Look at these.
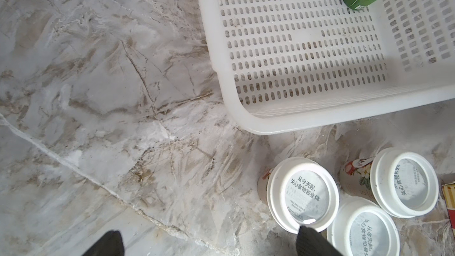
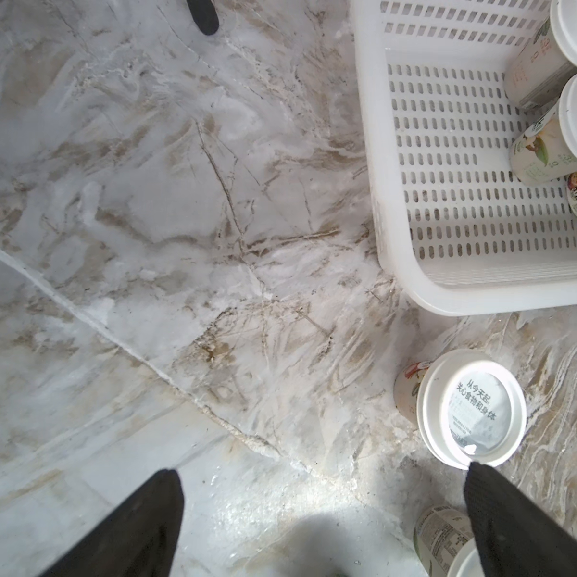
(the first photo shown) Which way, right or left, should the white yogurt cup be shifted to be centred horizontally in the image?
left
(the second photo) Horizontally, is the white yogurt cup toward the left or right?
right
